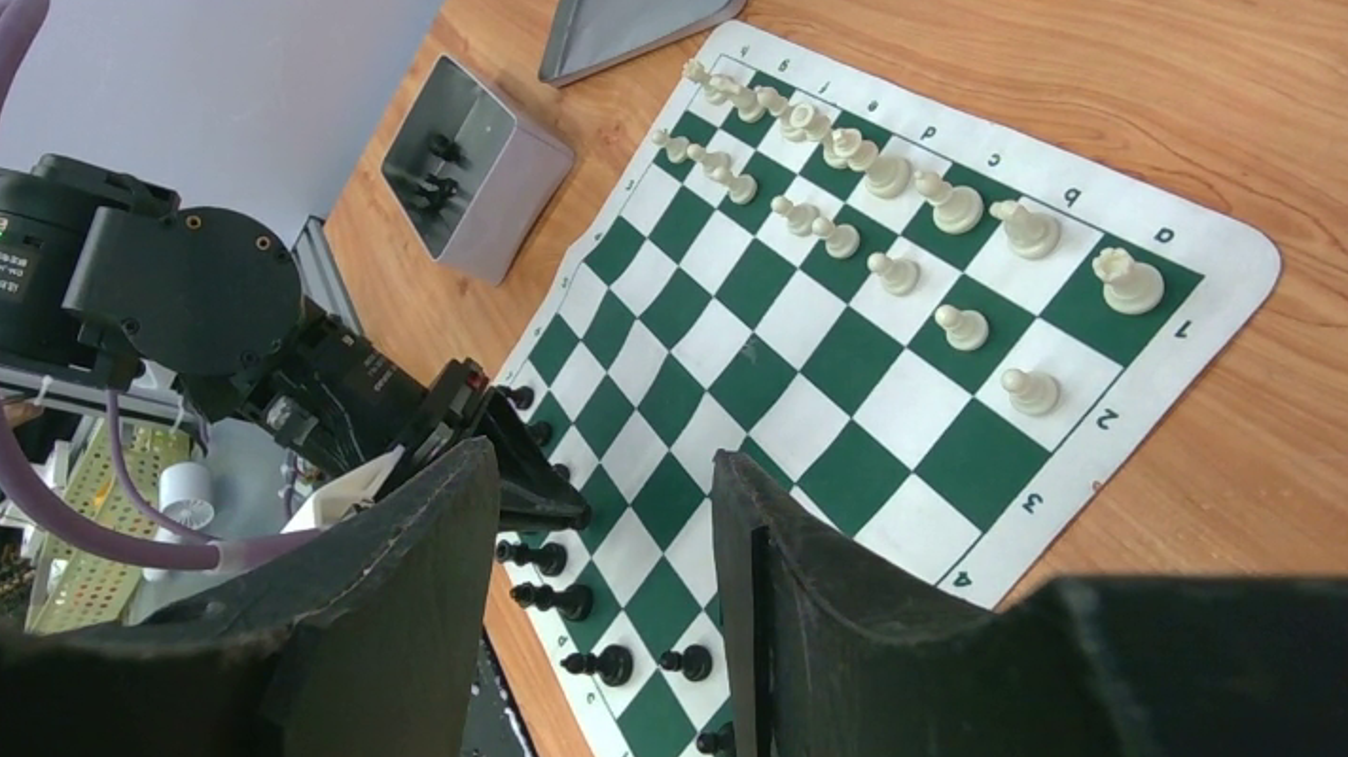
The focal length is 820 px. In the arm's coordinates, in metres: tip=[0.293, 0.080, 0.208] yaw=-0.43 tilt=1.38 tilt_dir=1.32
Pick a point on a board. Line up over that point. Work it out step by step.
Board: at (710, 341)
Spot straight below the gripper: (1003, 590)
Error right in the picture ~ -0.122 m
Error up in the picture ~ 0.137 m
Picture right, in the arm's axes = (cos(yaw), sin(yaw)) = (cos(-0.43), sin(-0.43)) = (0.909, -0.417)
Picture up, in the arm's axes = (-sin(yaw), cos(yaw)) = (0.417, 0.909)
Move = error right * picture right + error up * picture up = -0.122 * (0.909, -0.417) + 0.137 * (0.417, 0.909) = (-0.054, 0.175) m
Goal = tip + move = (0.293, 0.080) + (-0.054, 0.175) = (0.239, 0.255) m
Length of the move = sqrt((-0.054)**2 + 0.175**2) = 0.183 m
Already lined up (within 0.02 m)? 0.183 >= 0.02, so no
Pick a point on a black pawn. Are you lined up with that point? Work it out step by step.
Black pawn: at (515, 553)
Spot straight below the gripper: (1003, 590)
Error right in the picture ~ -0.238 m
Error up in the picture ~ 0.043 m
Picture right, in the arm's axes = (cos(yaw), sin(yaw)) = (cos(-0.43), sin(-0.43)) = (0.909, -0.417)
Picture up, in the arm's axes = (-sin(yaw), cos(yaw)) = (0.417, 0.909)
Move = error right * picture right + error up * picture up = -0.238 * (0.909, -0.417) + 0.043 * (0.417, 0.909) = (-0.198, 0.138) m
Goal = tip + move = (0.293, 0.080) + (-0.198, 0.138) = (0.095, 0.218) m
Length of the move = sqrt((-0.198)**2 + 0.138**2) = 0.241 m
Lined up (within 0.02 m)? 0.241 >= 0.02, so no
